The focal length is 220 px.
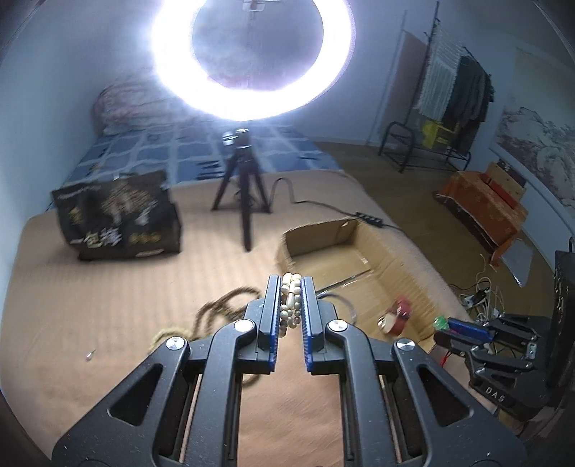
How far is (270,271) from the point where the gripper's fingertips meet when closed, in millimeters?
229

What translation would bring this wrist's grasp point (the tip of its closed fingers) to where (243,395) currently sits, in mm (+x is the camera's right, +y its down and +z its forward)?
(-53, 165, 72)

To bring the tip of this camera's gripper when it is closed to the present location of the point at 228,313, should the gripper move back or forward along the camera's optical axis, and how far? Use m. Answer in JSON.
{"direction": "forward", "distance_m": 0.152}

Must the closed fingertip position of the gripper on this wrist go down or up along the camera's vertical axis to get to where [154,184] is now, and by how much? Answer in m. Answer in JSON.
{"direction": "up", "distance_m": 0.095}

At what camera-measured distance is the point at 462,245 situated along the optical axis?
105.2 cm

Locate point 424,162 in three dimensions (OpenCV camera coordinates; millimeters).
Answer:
(1507, -717, 2050)

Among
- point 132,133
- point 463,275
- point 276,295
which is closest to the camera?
point 276,295

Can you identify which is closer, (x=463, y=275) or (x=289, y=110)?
(x=289, y=110)

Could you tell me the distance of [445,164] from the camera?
91.18 inches

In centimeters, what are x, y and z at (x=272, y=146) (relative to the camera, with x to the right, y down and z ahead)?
(-6.0, -29.4, 77.1)

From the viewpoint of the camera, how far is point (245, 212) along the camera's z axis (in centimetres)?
36.3

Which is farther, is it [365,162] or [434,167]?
[434,167]

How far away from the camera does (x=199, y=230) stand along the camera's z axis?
0.395 meters

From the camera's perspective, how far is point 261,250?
1.271 ft

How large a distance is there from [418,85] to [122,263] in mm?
2039

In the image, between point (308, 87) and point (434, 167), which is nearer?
point (308, 87)

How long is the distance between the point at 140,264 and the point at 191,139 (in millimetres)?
595

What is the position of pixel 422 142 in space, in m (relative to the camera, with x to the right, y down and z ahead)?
(1.264, -0.796, 1.703)

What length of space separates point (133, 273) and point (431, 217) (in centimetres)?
149.5

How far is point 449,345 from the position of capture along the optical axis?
14.0 centimetres

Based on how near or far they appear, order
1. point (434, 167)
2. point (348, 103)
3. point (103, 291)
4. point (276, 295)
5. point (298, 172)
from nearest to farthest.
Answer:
point (276, 295)
point (103, 291)
point (298, 172)
point (348, 103)
point (434, 167)

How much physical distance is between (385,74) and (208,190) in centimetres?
194.9

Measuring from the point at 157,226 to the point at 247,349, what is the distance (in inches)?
11.72

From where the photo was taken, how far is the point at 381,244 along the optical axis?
356 mm

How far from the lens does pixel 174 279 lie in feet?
1.005

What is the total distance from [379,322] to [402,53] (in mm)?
2250

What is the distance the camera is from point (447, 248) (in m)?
1.004
